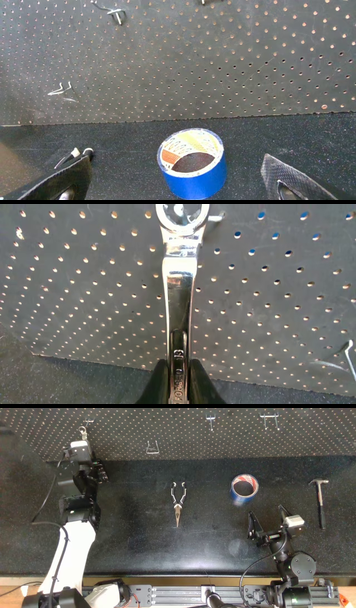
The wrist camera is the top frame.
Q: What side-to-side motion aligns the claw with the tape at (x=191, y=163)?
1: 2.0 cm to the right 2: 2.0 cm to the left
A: 1
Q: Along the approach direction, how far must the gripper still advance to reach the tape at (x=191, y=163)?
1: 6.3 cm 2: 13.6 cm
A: 2
